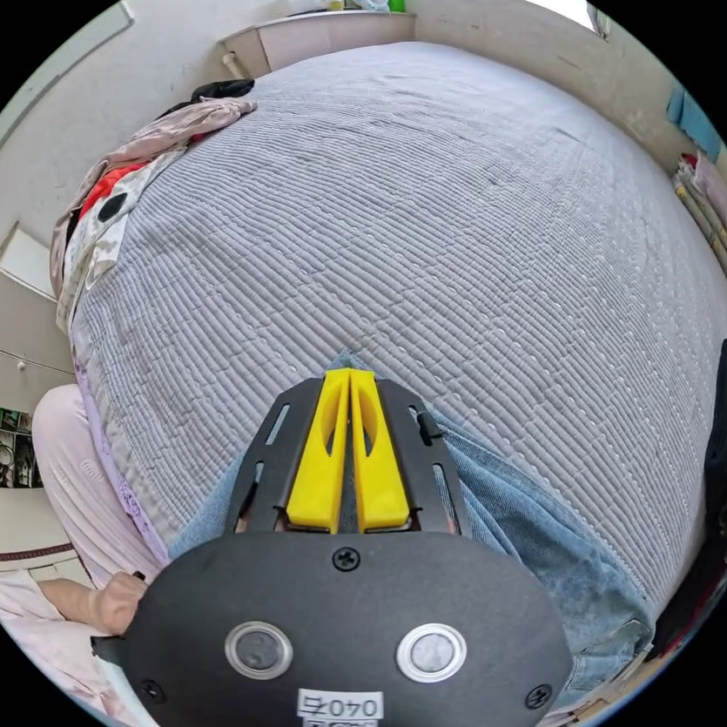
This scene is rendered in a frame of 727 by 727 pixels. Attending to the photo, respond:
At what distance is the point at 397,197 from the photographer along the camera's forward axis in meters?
0.20

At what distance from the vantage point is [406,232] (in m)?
0.19

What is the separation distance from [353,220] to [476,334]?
142mm

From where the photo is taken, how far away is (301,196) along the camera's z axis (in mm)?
211

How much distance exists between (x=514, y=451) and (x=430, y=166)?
0.29 m

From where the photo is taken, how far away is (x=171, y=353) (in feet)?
0.56

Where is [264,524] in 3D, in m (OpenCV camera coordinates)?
(-0.025, 0.042, 0.052)

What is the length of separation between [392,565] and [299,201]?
273 mm

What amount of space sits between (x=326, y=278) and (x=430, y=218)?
0.11 meters

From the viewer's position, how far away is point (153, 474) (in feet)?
0.51

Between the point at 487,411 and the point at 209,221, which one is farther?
the point at 209,221

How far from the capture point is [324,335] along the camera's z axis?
6.66 inches

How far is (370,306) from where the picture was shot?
0.17m

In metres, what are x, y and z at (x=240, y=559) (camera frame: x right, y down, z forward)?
(-0.027, 0.043, 0.039)

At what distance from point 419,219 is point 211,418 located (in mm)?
237

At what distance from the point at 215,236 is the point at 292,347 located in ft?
0.52

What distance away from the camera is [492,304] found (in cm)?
17.2

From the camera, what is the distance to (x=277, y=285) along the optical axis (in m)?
0.18

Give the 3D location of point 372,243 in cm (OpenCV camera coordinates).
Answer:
(0.8, -9.9, 18.9)
